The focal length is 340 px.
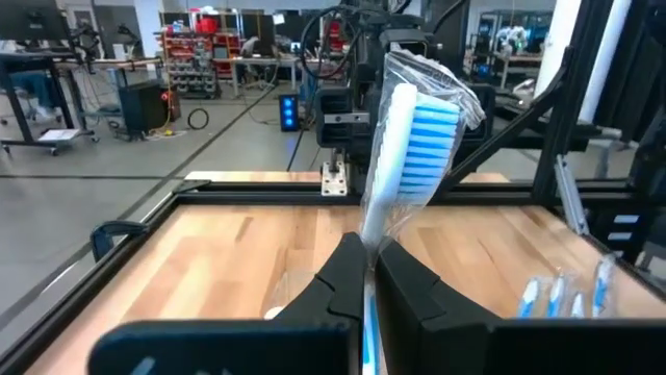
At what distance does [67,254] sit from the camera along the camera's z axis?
189.6 cm

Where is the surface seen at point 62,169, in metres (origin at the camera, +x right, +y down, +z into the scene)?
(-2.514, -0.196, 3.069)

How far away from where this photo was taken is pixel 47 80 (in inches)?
136.13

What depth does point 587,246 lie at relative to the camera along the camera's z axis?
54.1cm

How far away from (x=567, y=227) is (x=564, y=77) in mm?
262

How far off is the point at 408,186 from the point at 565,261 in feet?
1.747

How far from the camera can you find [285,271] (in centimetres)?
47.6

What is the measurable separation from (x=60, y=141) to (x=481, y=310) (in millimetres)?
4456

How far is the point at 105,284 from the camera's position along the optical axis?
439mm

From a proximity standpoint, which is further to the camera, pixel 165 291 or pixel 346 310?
pixel 165 291

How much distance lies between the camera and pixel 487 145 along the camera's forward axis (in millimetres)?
627

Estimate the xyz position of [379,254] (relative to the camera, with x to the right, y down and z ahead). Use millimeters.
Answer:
(12, 17, 92)

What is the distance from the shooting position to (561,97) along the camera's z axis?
23.04 inches

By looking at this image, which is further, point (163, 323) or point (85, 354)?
point (85, 354)

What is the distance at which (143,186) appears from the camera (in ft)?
9.074

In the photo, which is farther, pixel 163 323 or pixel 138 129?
pixel 138 129

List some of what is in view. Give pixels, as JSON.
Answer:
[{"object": "wrapped toothbrush", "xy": [409, 146]}]

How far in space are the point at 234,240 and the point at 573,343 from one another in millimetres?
551
